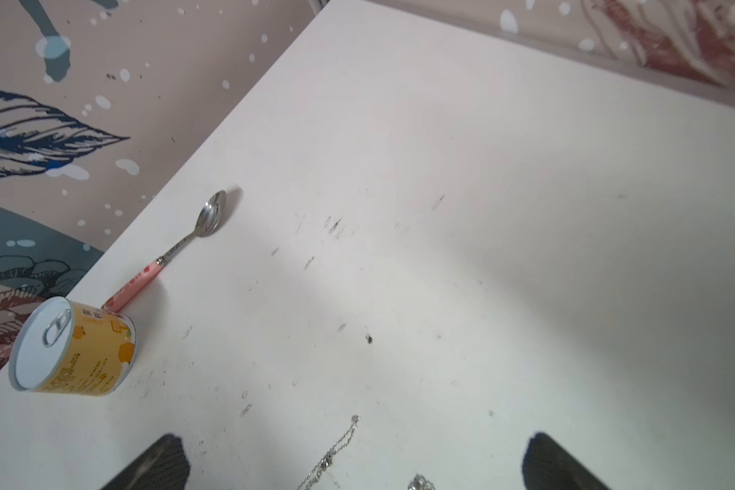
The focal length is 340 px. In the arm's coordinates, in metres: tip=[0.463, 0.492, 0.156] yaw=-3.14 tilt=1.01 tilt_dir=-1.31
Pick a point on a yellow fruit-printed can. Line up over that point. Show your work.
Yellow fruit-printed can: pixel (72, 352)
Going straight down, the gripper lands at: (441, 454)
Error right in the picture ≈ -0.284 m
Error up in the picture ≈ 0.066 m
Picture right, in the arm's axes = (cos(yaw), sin(yaw)) = (cos(-3.14), sin(-3.14)) = (-1.000, -0.002)
Picture up, in the arm's axes = (-sin(yaw), cos(yaw)) = (0.002, -1.000)
Move = error right · picture right + error up · picture up = -0.284 · (-1.000, -0.002) + 0.066 · (0.002, -1.000) = (0.284, -0.065) m
Target = tip + move = (0.463, 0.492) + (0.284, -0.065) = (0.747, 0.427) m
Distance to move = √(0.284² + (-0.065)²) = 0.291 m
Lined up already (within 0.02 m)? 0.291 ≥ 0.02, so no
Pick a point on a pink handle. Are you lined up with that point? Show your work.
Pink handle: pixel (120, 299)
Going straight down, the gripper lands at: (441, 454)
Error right in the picture ≈ -0.313 m
Error up in the picture ≈ 0.129 m
Picture right, in the arm's axes = (cos(yaw), sin(yaw)) = (cos(-3.14), sin(-3.14)) = (-1.000, -0.002)
Picture up, in the arm's axes = (-sin(yaw), cos(yaw)) = (0.002, -1.000)
Move = error right · picture right + error up · picture up = -0.313 · (-1.000, -0.002) + 0.129 · (0.002, -1.000) = (0.313, -0.128) m
Target = tip + move = (0.463, 0.492) + (0.313, -0.128) = (0.776, 0.364) m
Distance to move = √(0.313² + (-0.128)²) = 0.338 m
Lined up (within 0.02 m)? 0.338 ≥ 0.02, so no
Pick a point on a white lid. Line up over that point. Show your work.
White lid: pixel (35, 358)
Going straight down, the gripper lands at: (441, 454)
Error right in the picture ≈ -0.321 m
Error up in the picture ≈ 0.064 m
Picture right, in the arm's axes = (cos(yaw), sin(yaw)) = (cos(-3.14), sin(-3.14)) = (-1.000, -0.002)
Picture up, in the arm's axes = (-sin(yaw), cos(yaw)) = (0.002, -1.000)
Move = error right · picture right + error up · picture up = -0.321 · (-1.000, -0.002) + 0.064 · (0.002, -1.000) = (0.321, -0.063) m
Target = tip + move = (0.463, 0.492) + (0.321, -0.063) = (0.784, 0.429) m
Distance to move = √(0.321² + (-0.063)²) = 0.327 m
Lined up already (within 0.02 m)? 0.327 ≥ 0.02, so no
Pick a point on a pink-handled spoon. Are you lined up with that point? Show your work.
Pink-handled spoon: pixel (209, 219)
Going straight down, the gripper lands at: (441, 454)
Error right in the picture ≈ -0.213 m
Error up in the picture ≈ 0.197 m
Picture right, in the arm's axes = (cos(yaw), sin(yaw)) = (cos(-3.14), sin(-3.14)) = (-1.000, -0.002)
Picture up, in the arm's axes = (-sin(yaw), cos(yaw)) = (0.002, -1.000)
Move = error right · picture right + error up · picture up = -0.213 · (-1.000, -0.002) + 0.197 · (0.002, -1.000) = (0.213, -0.197) m
Target = tip + move = (0.463, 0.492) + (0.213, -0.197) = (0.676, 0.295) m
Distance to move = √(0.213² + (-0.197)²) = 0.290 m
Lined up (within 0.02 m)? 0.290 ≥ 0.02, so no
